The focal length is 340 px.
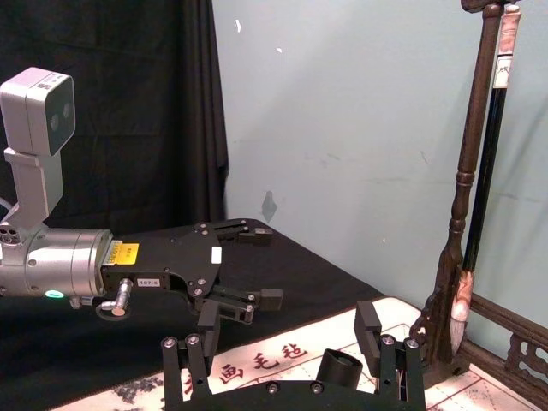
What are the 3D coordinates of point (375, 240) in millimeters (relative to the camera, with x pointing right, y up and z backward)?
(159, -53, -516)

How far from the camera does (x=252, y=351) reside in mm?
379

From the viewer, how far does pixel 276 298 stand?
27.8 centimetres

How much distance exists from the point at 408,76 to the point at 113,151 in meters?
0.686

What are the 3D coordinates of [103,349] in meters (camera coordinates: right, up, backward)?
(-0.189, -0.161, -0.374)

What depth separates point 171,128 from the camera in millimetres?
909

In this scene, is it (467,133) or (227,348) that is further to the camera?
(227,348)

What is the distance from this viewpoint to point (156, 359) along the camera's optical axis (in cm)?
36.3

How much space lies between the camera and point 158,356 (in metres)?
0.366

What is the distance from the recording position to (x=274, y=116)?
71.7 cm

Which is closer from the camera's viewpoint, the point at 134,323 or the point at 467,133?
the point at 467,133

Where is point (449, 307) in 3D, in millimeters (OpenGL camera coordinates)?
(158, -91, -298)

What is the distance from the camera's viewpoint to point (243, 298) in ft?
0.892

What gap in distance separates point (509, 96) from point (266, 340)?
1.209ft

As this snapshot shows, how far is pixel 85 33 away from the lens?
0.731 m

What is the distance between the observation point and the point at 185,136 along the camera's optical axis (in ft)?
3.054

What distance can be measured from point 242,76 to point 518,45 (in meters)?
0.596

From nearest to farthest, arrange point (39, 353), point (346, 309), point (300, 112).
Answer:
point (39, 353) < point (346, 309) < point (300, 112)

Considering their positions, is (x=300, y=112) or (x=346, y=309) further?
(x=300, y=112)

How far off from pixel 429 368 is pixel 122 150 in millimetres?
793

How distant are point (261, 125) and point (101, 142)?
0.386 meters

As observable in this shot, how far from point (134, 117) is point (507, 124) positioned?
0.780 metres

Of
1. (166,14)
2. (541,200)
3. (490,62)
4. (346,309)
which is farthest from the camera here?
(166,14)
